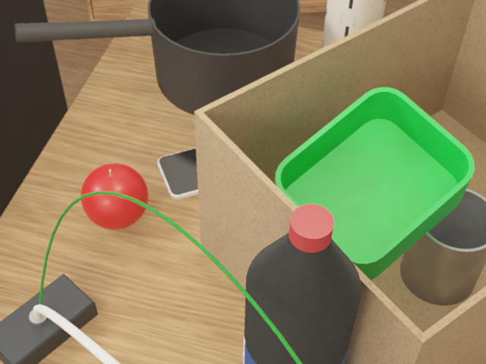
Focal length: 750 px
The distance from the camera to the bin seen at (379, 177) is 79.1 centimeters.
The scene depth at the bottle seen at (301, 294) is 53.3 centimeters.
Relative to the camera, the pot seen at (200, 32) sits at a depth of 112.7 centimeters.
Measured point to point, the bin seen at (379, 177) and the bottle seen at (301, 294) are 29.0 centimeters apart.
The distance between the camera and the mug seen at (446, 265) comes out to 77.1 centimeters.
Looking through the camera, the spot at pixel (464, 295) is about 82.1 centimeters away.
Along the camera's viewing axis, the spot at pixel (175, 26) is 109.1 centimeters out.
The distance from the camera to the spot at pixel (484, 41) is 90.7 centimeters.
